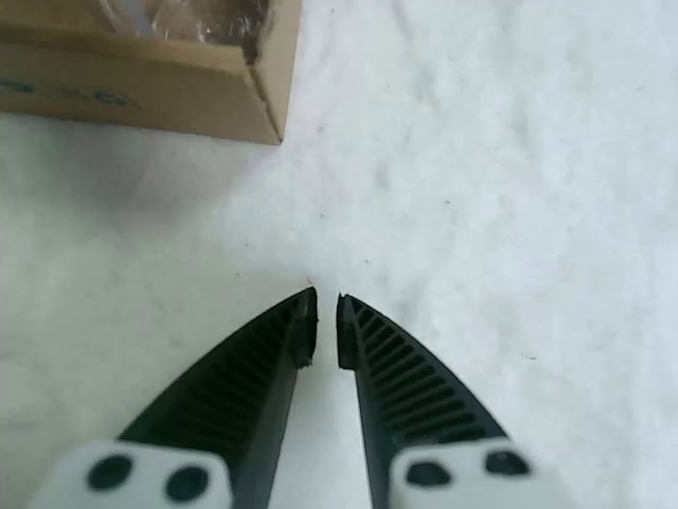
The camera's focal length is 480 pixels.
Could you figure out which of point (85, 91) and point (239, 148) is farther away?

point (239, 148)

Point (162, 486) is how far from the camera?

approximately 2.7 inches

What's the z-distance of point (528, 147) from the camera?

approximately 5.8 inches

